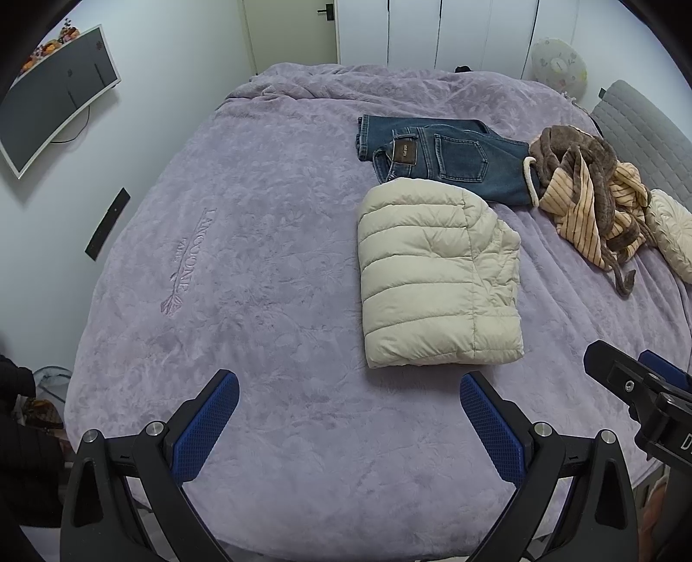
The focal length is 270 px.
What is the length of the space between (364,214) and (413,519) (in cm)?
46.3

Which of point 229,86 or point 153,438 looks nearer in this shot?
point 153,438

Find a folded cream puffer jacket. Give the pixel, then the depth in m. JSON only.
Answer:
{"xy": [432, 276], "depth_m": 0.328}

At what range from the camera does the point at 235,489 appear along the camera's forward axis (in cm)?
27.8

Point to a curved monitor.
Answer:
(56,95)

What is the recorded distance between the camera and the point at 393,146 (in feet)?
1.735

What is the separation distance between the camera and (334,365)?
0.371m

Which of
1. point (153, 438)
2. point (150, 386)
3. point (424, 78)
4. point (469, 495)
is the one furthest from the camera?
point (424, 78)

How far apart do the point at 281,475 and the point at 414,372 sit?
238mm

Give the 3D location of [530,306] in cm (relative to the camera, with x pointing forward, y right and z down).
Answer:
(38.3, 31.5, 2.2)

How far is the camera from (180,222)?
501 mm

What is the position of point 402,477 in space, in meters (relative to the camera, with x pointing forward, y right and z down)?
(0.290, 0.073, 0.244)

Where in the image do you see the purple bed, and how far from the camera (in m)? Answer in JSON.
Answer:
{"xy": [259, 259], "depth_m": 0.450}

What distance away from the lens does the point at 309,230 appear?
0.476 m

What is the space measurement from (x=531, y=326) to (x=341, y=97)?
90.5cm

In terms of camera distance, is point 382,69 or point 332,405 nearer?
point 332,405

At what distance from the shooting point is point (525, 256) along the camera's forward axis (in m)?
0.439

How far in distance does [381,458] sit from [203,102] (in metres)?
2.226

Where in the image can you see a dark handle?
[329, 12]

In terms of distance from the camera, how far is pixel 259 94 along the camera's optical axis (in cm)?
76.1

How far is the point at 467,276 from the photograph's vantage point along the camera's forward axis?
12.95 inches
